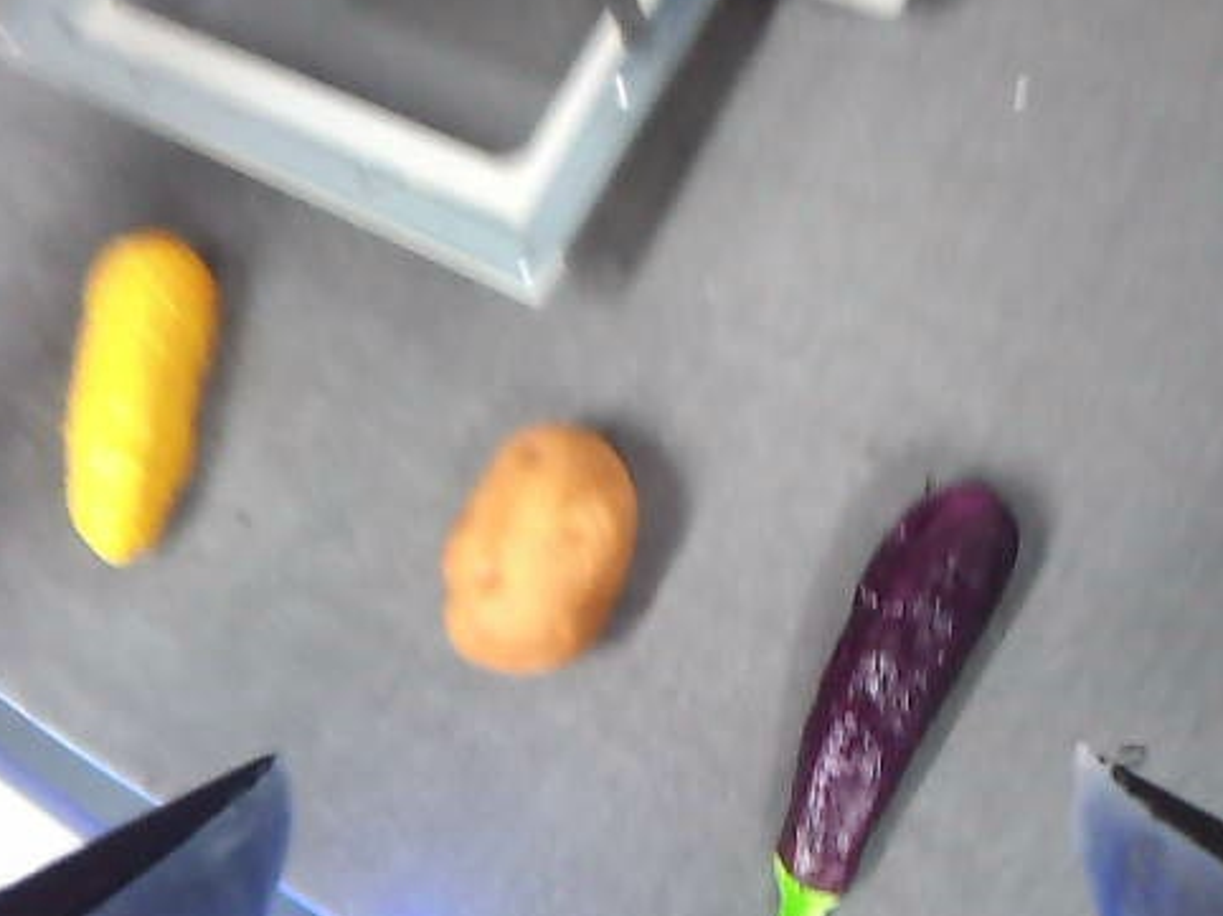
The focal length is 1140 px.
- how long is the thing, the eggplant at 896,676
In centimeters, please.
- About 14.4 centimeters
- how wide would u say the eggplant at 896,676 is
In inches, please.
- About 1.6 inches
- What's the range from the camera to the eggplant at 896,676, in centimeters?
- About 37.4 centimeters
